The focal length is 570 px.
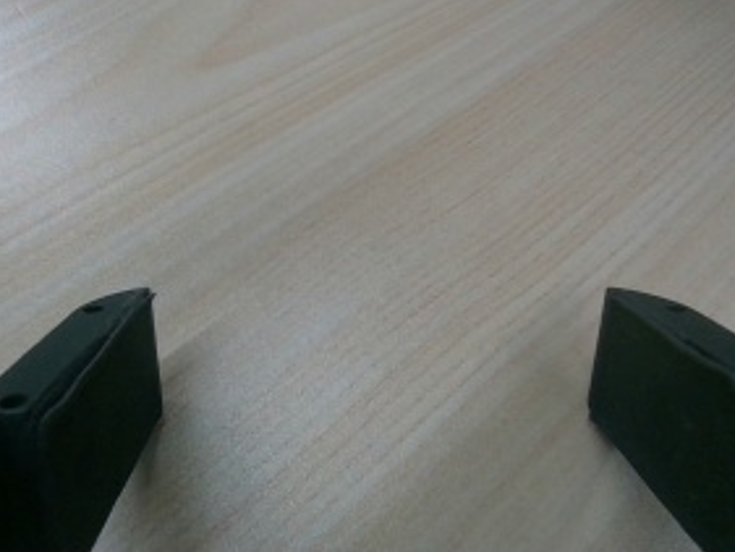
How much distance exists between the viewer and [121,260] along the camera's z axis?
11.7cm

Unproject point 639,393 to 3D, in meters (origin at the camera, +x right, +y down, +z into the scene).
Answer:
(0.038, 0.017, 0.083)

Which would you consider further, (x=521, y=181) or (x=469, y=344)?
(x=521, y=181)

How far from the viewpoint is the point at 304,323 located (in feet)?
0.373

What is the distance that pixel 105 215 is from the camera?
0.402 ft

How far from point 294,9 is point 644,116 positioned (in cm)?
9.9

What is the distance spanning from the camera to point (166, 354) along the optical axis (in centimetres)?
10.8

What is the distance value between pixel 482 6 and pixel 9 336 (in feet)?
0.494

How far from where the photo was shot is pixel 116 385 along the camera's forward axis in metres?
0.074

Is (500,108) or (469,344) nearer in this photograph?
(469,344)

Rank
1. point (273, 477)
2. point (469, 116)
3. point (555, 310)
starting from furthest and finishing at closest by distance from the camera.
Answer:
1. point (469, 116)
2. point (555, 310)
3. point (273, 477)

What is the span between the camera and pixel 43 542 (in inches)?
2.37

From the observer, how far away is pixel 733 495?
0.068 m

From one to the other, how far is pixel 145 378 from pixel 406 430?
0.048 metres

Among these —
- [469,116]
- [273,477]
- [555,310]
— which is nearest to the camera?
[273,477]

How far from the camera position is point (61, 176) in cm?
12.7

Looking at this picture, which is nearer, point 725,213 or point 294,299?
point 294,299

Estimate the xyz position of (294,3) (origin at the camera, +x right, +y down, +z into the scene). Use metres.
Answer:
(-0.021, -0.078, 0.163)

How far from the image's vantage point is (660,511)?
0.102 metres

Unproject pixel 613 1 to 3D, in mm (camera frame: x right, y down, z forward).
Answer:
(73, -82, 173)

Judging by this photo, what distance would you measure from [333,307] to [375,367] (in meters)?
0.015

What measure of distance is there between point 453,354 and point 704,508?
49 mm

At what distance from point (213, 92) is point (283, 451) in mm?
92
